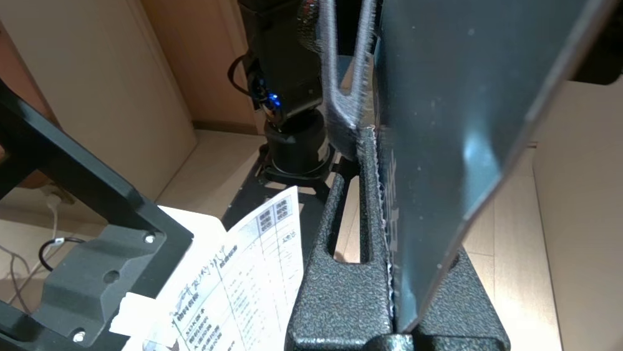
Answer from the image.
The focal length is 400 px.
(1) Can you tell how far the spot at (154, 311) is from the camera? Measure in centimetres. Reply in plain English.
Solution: The estimated depth of the spot at (154, 311) from the camera is 22.0 centimetres.
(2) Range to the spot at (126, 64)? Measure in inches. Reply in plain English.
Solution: The spot at (126, 64) has a depth from the camera of 48.0 inches.
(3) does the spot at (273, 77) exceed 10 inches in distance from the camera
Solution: yes
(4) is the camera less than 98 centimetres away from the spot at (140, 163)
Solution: no
